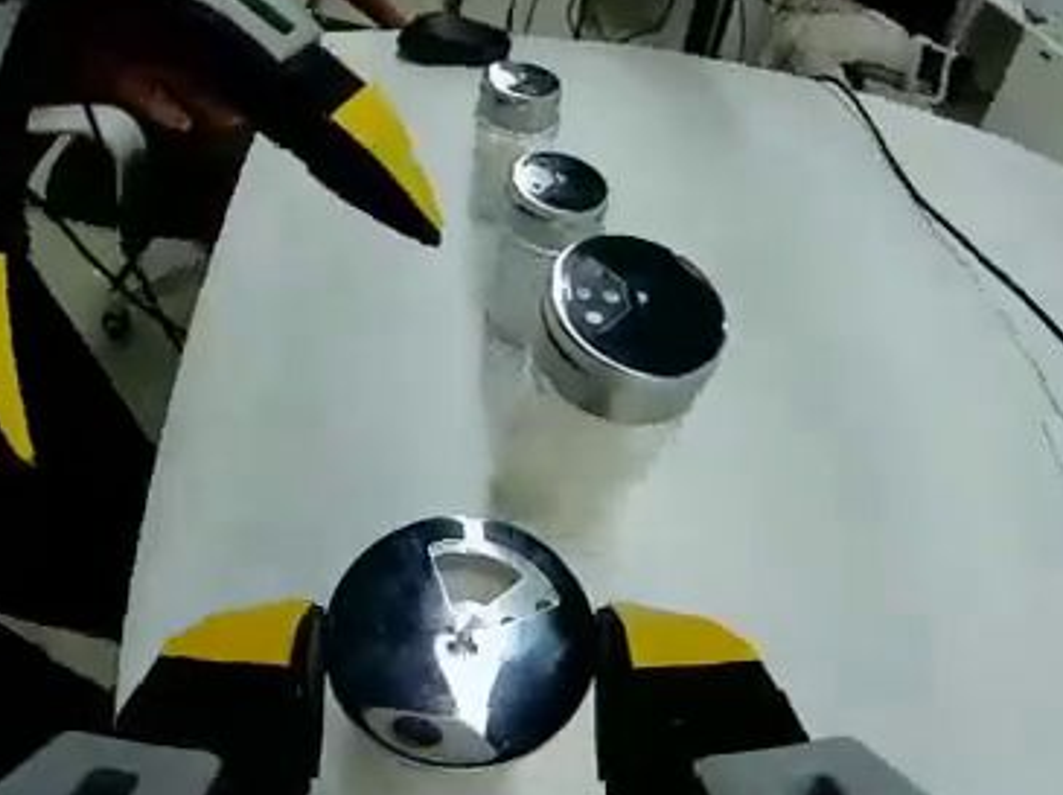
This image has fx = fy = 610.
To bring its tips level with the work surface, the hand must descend 108 mm.
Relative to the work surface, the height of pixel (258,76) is 161 mm.
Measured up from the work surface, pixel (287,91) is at 158 mm.
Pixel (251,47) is 168 mm above the work surface.
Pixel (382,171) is 138 mm above the work surface.
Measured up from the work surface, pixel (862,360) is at 0 mm.
